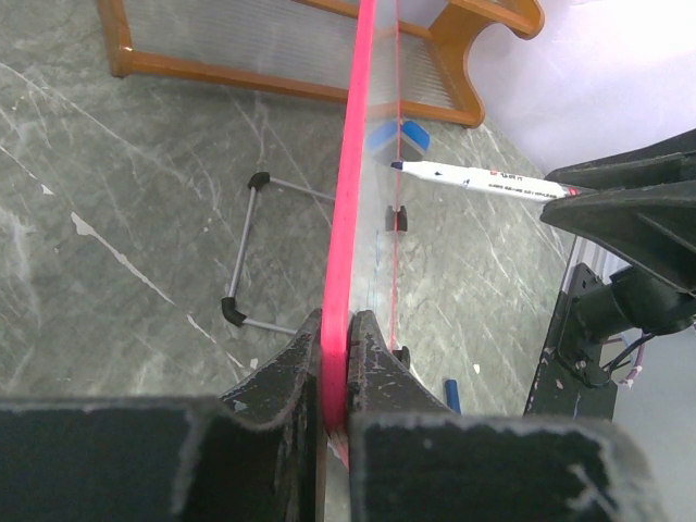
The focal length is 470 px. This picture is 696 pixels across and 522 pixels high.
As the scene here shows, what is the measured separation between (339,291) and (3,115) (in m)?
0.371

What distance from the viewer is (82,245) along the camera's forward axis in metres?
0.344

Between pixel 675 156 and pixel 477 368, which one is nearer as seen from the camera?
pixel 675 156

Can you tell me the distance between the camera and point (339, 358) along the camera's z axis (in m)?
0.109

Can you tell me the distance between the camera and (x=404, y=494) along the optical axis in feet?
0.103

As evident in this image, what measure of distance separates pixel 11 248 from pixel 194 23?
0.313 meters

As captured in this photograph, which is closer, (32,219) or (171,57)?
(32,219)

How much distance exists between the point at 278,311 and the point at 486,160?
44.2 centimetres

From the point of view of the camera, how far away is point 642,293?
0.523 metres

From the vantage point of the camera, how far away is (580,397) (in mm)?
550

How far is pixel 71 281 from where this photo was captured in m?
0.329

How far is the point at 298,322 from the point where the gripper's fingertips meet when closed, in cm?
26.3

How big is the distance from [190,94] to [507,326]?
1.394ft

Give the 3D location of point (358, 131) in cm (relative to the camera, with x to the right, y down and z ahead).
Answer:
(0.3, -3.9, 14.0)

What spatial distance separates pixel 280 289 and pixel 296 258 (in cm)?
3.9

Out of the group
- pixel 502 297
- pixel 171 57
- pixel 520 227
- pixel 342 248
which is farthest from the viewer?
pixel 520 227

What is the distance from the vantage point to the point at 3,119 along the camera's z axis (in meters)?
0.357

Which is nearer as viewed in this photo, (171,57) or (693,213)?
(693,213)

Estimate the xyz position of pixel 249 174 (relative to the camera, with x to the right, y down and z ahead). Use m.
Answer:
(-0.094, -0.082, 0.452)

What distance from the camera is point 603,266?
0.726 m

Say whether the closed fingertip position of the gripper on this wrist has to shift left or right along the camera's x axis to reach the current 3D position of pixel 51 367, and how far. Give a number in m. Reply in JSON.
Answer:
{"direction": "left", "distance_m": 0.186}

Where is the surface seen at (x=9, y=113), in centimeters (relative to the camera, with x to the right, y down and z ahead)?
(-25.7, -11.2, 36.1)

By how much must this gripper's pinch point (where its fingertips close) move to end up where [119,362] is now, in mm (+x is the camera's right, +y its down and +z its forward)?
(-154, 50, 171)

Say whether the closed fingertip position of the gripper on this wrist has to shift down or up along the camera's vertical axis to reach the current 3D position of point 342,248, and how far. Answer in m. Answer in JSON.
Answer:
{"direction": "up", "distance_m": 0.022}

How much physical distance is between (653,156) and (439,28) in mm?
619

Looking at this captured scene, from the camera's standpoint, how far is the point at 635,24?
639mm

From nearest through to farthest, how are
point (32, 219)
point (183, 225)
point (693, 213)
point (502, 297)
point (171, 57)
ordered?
point (693, 213)
point (32, 219)
point (183, 225)
point (171, 57)
point (502, 297)
